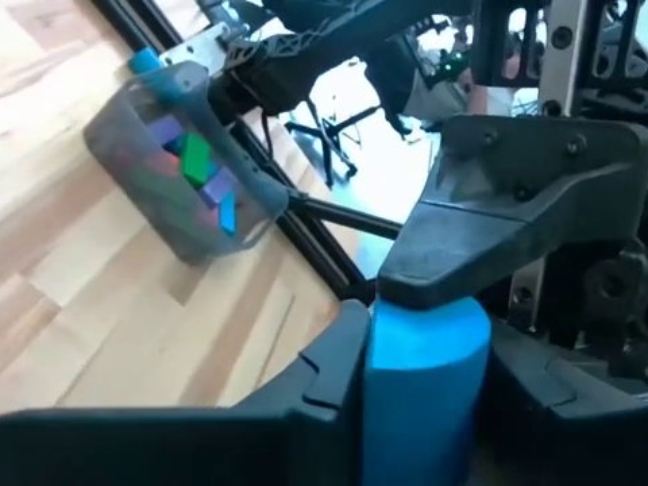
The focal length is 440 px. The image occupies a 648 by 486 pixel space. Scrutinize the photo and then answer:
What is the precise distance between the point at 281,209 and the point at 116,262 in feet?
0.652

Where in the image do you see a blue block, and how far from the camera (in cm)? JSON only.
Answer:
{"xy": [421, 385], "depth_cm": 7.1}

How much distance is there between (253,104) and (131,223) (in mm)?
215

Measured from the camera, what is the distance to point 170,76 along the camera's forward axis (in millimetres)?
530

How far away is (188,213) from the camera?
47.0 centimetres

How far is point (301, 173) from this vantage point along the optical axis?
76.7 centimetres

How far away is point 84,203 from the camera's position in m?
0.435

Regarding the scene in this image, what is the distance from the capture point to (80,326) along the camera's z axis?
39.3cm

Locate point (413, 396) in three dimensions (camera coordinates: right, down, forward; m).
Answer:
(0.015, 0.026, 0.072)

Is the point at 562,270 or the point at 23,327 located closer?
the point at 562,270

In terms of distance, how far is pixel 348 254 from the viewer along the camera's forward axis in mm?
767

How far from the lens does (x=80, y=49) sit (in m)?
0.493

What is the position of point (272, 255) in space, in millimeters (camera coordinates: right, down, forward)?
(-72, 19, 636)

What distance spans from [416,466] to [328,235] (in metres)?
0.659

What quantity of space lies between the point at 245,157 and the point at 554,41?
20.08 inches

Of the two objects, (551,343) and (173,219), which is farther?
(173,219)

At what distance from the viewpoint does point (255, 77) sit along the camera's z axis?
51.6 cm

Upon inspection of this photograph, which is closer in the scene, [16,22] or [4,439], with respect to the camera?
[4,439]
